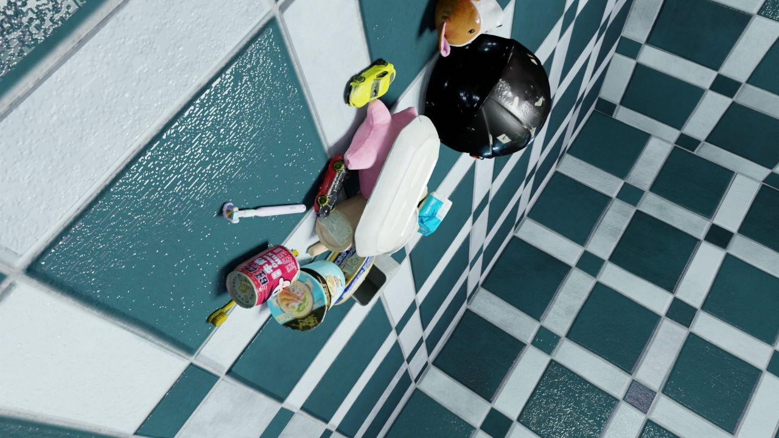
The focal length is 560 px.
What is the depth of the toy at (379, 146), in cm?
94.6
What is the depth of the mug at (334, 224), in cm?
99.8
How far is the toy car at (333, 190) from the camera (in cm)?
90.6
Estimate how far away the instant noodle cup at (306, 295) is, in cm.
97.3
